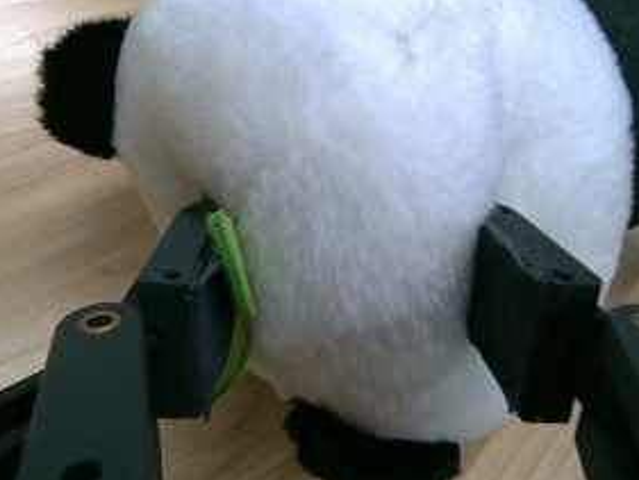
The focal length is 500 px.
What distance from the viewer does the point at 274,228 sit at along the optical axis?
0.265ft

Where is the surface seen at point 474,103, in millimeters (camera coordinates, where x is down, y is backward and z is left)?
(-23, -84, -26)

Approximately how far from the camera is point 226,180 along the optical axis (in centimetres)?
8.5

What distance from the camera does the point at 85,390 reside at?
0.054 metres

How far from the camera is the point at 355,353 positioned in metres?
0.083

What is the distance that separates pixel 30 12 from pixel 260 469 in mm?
194

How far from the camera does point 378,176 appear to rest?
78mm

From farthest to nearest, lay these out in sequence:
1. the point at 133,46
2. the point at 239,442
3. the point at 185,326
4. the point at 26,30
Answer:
the point at 26,30 > the point at 239,442 > the point at 133,46 > the point at 185,326

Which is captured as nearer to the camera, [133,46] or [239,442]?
[133,46]

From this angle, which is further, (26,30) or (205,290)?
(26,30)

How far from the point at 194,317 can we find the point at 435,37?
0.061 m

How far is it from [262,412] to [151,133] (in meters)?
0.086

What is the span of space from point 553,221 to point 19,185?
0.495 ft

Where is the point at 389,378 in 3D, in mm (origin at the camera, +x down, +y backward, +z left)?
(24, -86, -12)

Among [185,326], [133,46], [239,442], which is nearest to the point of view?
[185,326]

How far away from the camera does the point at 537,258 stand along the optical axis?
0.071 metres

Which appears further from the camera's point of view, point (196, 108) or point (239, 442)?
point (239, 442)

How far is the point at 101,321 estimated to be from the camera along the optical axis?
6.7 centimetres

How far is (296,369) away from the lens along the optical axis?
8.7 centimetres

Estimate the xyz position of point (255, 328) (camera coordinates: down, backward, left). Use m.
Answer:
(0.015, -0.086, 0.011)

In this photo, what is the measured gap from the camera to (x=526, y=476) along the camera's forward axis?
0.161 m

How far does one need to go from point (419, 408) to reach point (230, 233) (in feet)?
0.150
